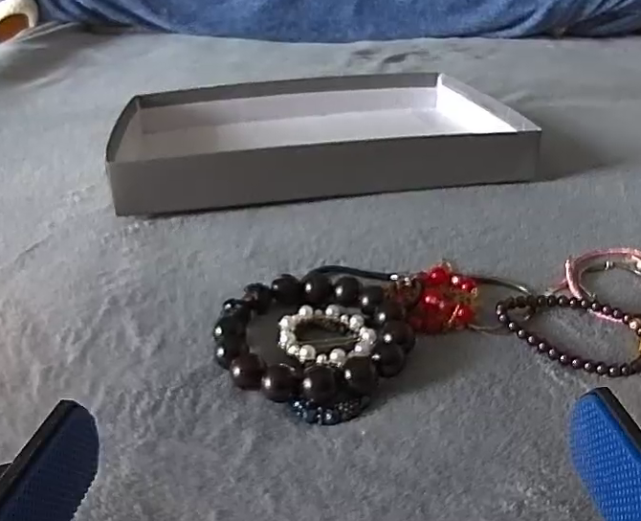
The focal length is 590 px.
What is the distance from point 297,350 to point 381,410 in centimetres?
4.1

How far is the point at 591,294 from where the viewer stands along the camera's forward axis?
0.277 meters

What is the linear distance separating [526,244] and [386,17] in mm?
835

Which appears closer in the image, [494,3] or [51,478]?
[51,478]

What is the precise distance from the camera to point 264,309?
269 mm

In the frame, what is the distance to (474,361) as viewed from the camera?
0.236 meters

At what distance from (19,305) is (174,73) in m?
0.521

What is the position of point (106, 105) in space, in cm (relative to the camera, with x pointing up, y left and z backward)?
(16.6, 23.4, -59.8)

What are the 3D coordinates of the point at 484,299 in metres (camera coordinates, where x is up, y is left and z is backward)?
(-0.019, -0.079, -0.277)

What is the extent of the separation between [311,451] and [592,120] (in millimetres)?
492

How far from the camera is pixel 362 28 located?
1036mm

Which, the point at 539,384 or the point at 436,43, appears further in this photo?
the point at 436,43

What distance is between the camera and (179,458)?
0.635 feet

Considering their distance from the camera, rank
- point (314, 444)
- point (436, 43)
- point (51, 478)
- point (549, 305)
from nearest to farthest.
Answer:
point (51, 478)
point (314, 444)
point (549, 305)
point (436, 43)

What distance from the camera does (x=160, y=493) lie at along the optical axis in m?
0.179

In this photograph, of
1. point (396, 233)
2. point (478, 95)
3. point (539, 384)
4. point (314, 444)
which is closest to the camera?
point (314, 444)

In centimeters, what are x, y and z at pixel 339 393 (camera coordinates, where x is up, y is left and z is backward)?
(-4.9, -0.7, -21.5)

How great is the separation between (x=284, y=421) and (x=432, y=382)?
6.0cm

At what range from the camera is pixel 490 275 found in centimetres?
29.6

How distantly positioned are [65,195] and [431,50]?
2.198ft

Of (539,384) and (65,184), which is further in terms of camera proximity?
(65,184)

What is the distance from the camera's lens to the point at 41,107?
1.989 feet

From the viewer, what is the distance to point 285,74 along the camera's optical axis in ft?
2.288
